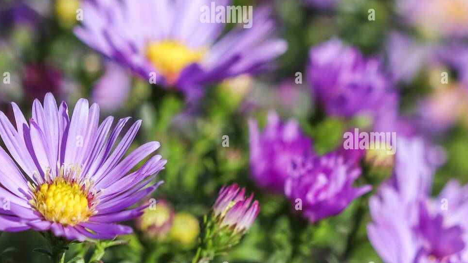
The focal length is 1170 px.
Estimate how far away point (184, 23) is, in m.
0.230
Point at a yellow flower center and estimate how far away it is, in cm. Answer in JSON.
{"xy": [63, 202], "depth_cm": 17.7}
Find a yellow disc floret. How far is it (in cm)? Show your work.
Position in the image: (171, 57)
Endpoints: (145, 55), (202, 58)
Apparent size = √((202 − 145)² + (58 − 55)²) = 57 px
True size ≈ 1.1 cm
Distance from the camera = focal length × true size ÷ apparent size = 1170 × 1.1 ÷ 57 = 22.6 cm
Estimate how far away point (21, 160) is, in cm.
18.0
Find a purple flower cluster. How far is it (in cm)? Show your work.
Position in the image: (301, 169)
Endpoints: (249, 129), (350, 202)
Apparent size = √((350 − 249)² + (202 − 129)²) = 125 px
True size ≈ 2.1 cm
Distance from the camera = focal length × true size ÷ apparent size = 1170 × 2.1 ÷ 125 = 19.7 cm
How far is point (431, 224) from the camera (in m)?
0.194
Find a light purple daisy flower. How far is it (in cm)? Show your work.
Position in the image: (174, 29)
Endpoints: (85, 8), (278, 55)
Apparent size = √((278 − 85)² + (55 − 8)²) = 199 px
True size ≈ 3.8 cm
Distance from the camera = focal length × true size ÷ apparent size = 1170 × 3.8 ÷ 199 = 22.3 cm
